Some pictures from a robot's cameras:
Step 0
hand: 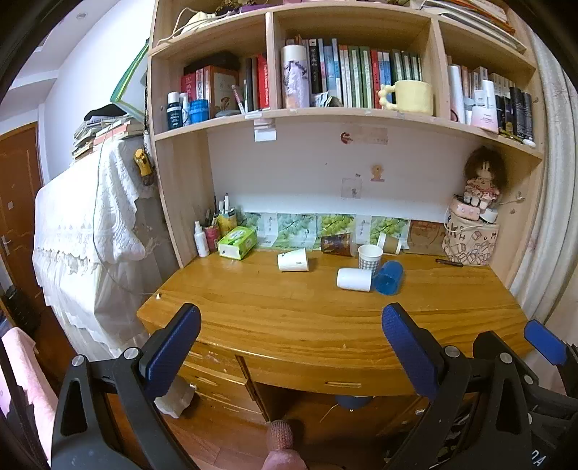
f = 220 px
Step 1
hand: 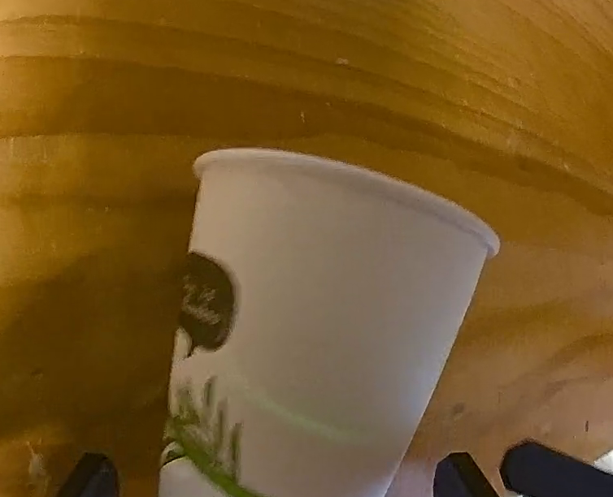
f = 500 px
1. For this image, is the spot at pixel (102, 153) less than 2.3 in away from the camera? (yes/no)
no
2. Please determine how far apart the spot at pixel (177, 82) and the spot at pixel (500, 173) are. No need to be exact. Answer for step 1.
6 in
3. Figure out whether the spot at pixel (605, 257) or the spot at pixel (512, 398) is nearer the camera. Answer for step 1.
the spot at pixel (512, 398)
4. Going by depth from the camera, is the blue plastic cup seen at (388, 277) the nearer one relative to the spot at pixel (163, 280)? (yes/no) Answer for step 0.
yes
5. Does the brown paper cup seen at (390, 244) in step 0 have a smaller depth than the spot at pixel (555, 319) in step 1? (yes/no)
no
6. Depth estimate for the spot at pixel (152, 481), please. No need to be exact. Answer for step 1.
5 in
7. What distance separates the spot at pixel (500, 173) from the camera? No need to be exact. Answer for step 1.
9 in
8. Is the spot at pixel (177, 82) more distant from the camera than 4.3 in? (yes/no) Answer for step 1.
yes
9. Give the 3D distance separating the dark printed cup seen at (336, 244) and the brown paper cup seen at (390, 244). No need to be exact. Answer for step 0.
7 in
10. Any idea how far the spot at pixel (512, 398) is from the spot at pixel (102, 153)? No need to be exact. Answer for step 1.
8 in
